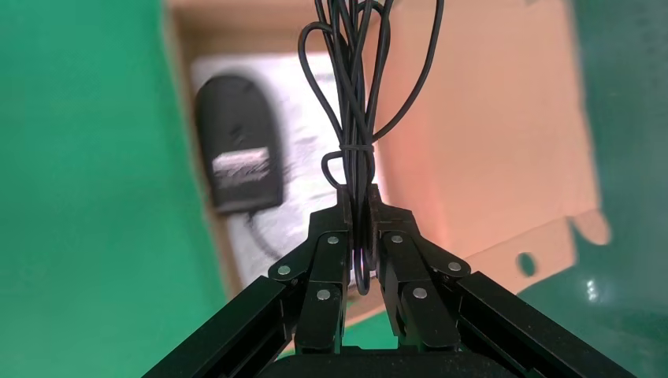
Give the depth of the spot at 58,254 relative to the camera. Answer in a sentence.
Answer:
The depth of the spot at 58,254 is 220 mm.
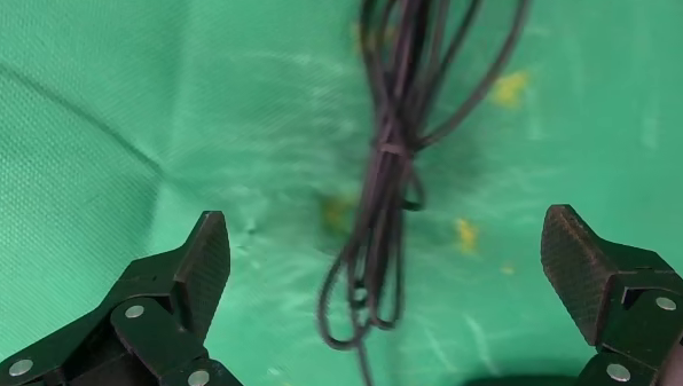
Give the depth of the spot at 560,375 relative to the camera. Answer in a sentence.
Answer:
The depth of the spot at 560,375 is 231 mm.
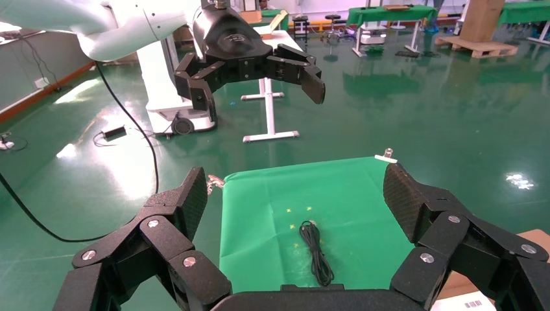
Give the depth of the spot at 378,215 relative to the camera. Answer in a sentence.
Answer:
The depth of the spot at 378,215 is 769 mm.
